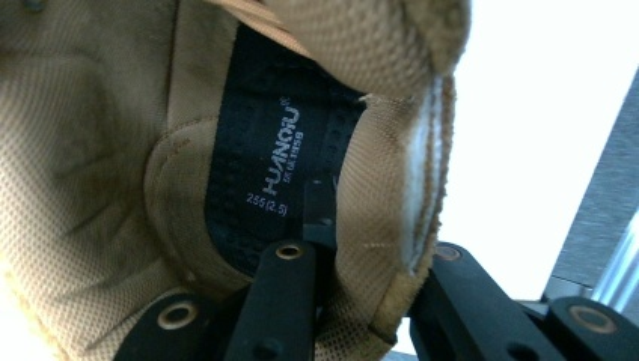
Estimate the distance between the camera and the point seen at (275, 160).
159 mm

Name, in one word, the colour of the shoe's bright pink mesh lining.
Tan

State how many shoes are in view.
There is one shoe in view.

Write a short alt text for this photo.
A close-up looks into a tan mesh-lined shoe with a printed black insole, with black gripper parts at the bottom.

